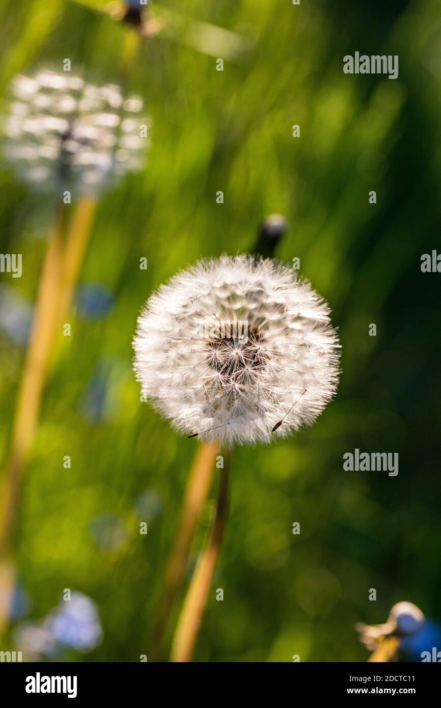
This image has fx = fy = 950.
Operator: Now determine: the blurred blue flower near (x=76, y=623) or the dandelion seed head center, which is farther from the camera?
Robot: It's the blurred blue flower.
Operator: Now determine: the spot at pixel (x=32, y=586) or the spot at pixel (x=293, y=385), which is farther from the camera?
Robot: It's the spot at pixel (x=32, y=586).
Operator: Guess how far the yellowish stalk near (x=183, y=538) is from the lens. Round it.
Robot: It's 0.25m away.
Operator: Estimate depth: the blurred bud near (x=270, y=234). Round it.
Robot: It's about 0.22m away.
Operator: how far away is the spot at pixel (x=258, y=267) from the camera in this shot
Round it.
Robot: That's 0.23m.
